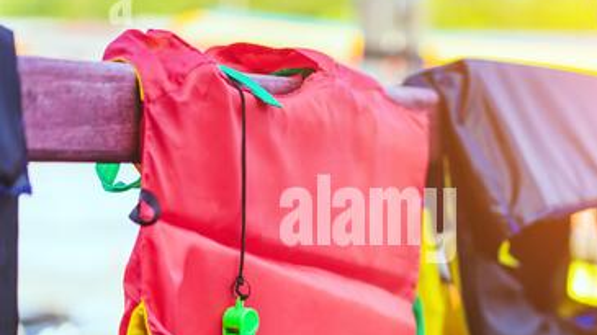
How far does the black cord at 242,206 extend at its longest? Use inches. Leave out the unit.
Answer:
6.9
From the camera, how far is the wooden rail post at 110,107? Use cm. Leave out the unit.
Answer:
125.1
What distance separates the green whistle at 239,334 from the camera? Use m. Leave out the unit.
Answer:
1.277
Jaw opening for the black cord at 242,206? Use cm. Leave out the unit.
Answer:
0.3
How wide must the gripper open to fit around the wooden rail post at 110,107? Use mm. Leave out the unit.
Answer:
75
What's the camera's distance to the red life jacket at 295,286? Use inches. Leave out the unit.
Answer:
53.7
